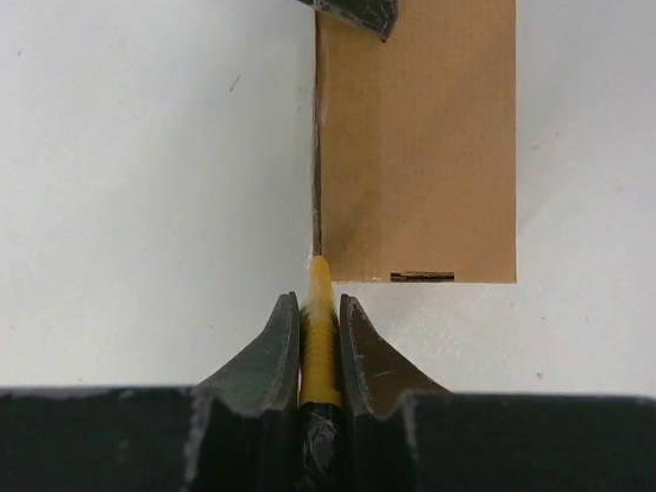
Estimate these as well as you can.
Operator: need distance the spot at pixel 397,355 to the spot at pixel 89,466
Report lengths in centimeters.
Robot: 7.2
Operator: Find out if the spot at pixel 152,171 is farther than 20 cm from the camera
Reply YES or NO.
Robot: YES
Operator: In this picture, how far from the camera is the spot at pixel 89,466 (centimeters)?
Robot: 3.1
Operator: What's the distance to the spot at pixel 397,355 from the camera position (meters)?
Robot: 0.095
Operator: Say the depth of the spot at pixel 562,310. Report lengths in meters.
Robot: 0.272
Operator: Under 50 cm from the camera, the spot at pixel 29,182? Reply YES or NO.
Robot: YES
